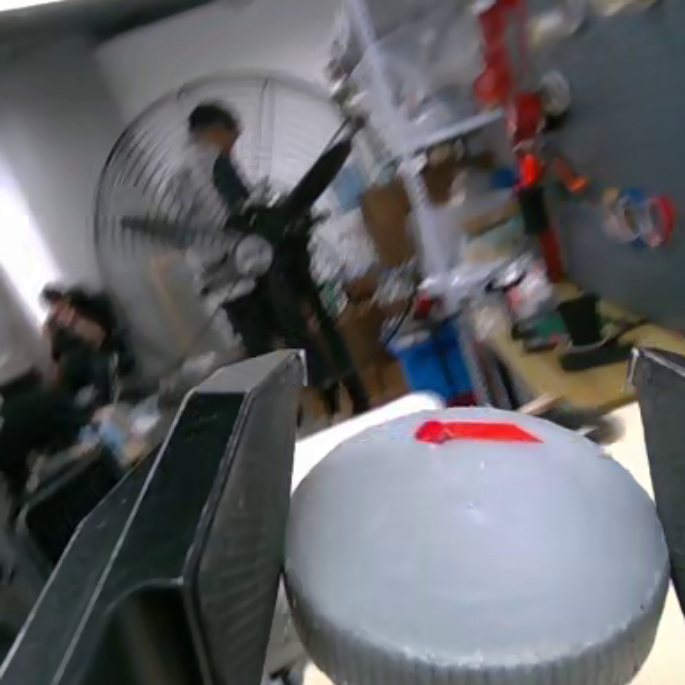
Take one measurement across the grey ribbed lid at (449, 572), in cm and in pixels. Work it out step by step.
Physical size ≈ 4.5 cm
Edges: (287, 572), (668, 572)
Size in the image = 668 - 287 = 381 px
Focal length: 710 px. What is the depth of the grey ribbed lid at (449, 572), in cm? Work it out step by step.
Distance from the camera = focal length × physical size / size in the image = 710 × 4.5 / 381 = 8.4 cm
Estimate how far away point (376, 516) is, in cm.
8.9
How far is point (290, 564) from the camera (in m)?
0.085
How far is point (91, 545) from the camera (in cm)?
6.2
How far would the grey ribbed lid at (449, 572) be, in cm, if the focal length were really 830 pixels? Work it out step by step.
Distance from the camera = focal length × physical size / size in the image = 830 × 4.5 / 381 = 9.8 cm
